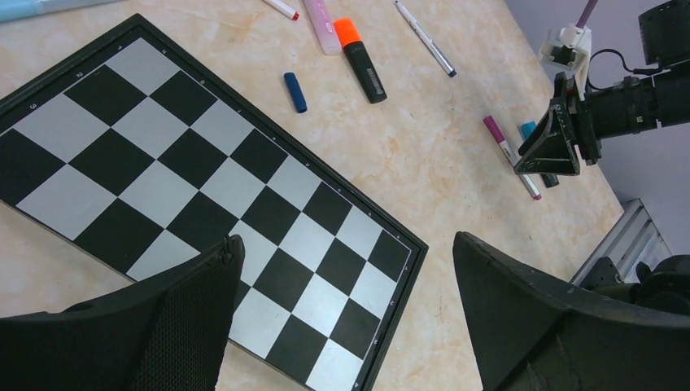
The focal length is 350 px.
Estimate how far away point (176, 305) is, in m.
0.09
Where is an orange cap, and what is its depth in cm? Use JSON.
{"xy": [347, 31], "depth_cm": 41.0}
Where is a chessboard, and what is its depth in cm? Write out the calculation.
Pixel: (163, 154)
Edge pixels: (29, 83), (401, 310)
Span in the image = sqrt((401 - 29)^2 + (310 - 83)^2) = 436 px
Physical span: about 31.5 cm
Depth = focal length * physical span / span in the image = 350 * 31.5 / 436 = 25.3 cm
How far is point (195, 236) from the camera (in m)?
0.24
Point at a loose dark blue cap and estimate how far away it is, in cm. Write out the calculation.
Pixel: (295, 90)
Edge pixels: (288, 73), (303, 112)
Span in the image = sqrt((303 - 288)^2 + (112 - 73)^2) = 42 px
Physical span: about 4.3 cm
Depth = focal length * physical span / span in the image = 350 * 4.3 / 42 = 35.8 cm
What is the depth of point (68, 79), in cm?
23.5
